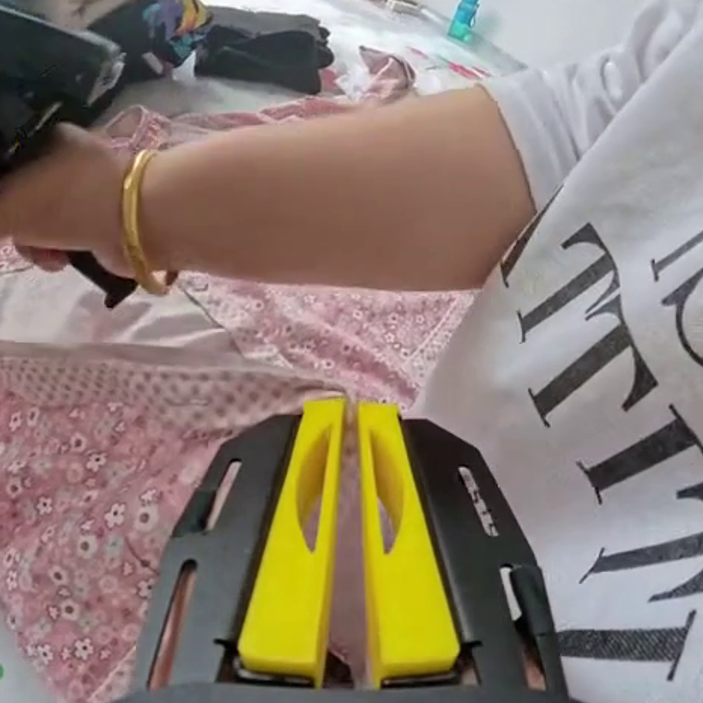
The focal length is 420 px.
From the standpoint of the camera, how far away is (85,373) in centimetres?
26.2

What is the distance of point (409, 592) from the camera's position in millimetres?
66

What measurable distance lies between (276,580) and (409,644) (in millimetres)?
26

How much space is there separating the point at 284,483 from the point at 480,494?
0.141ft

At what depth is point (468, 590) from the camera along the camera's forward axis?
6.5 centimetres

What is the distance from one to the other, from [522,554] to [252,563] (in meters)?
0.052

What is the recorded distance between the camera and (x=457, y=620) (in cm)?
6.1

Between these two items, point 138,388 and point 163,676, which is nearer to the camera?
point 163,676

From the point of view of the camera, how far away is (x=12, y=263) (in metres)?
0.300

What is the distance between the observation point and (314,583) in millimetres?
67

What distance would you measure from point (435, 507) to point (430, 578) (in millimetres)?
17

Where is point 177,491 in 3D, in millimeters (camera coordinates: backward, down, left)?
(-247, 86, 112)

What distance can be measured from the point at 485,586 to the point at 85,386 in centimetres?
28.4

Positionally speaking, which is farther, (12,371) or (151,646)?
(12,371)

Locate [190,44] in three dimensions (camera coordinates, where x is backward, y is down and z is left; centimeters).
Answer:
(-50.3, -44.6, 22.9)

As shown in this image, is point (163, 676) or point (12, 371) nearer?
point (163, 676)

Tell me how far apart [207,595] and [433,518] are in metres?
0.046

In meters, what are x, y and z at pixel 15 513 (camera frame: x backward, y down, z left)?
(-0.203, 0.094, 0.211)

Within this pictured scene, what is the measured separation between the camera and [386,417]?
0.371 feet

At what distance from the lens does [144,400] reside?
0.885 feet

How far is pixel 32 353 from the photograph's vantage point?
10.13 inches
